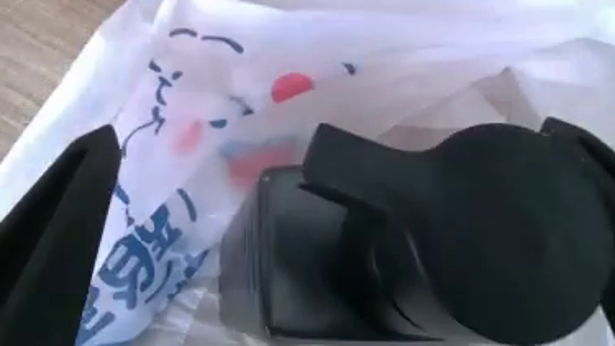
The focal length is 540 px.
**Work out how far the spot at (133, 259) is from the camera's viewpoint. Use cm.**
approx. 16.0 cm

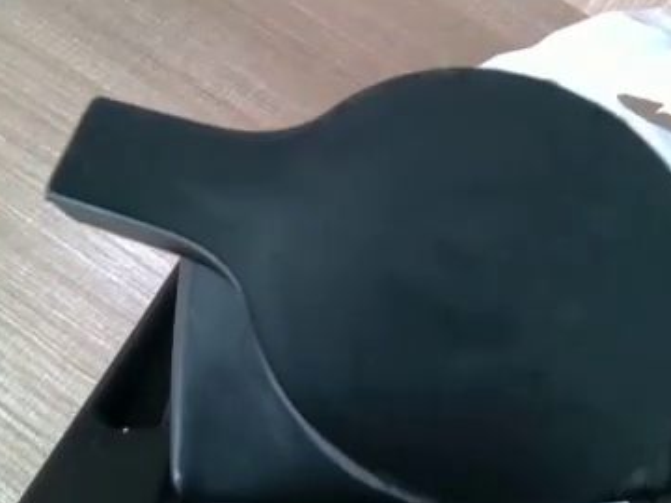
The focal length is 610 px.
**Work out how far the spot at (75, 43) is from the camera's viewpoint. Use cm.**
approx. 27.6 cm

